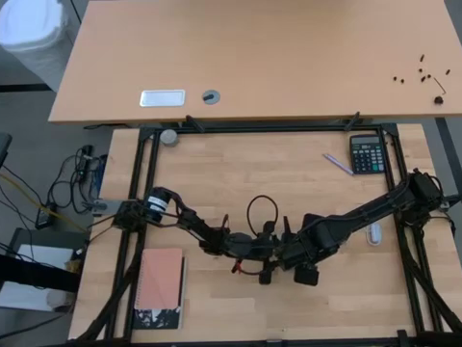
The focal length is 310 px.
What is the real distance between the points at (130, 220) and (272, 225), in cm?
41.7
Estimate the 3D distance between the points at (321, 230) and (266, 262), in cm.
32.8
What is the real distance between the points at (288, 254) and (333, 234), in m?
0.11
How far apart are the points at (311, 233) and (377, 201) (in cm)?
15.6
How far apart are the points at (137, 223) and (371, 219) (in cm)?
66.0
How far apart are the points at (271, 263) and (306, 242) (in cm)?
25.6
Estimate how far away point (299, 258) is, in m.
0.70
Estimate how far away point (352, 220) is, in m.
0.65
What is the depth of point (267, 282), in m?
0.88
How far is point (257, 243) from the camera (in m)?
0.90
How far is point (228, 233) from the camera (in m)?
0.89
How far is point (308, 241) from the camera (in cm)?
69.2
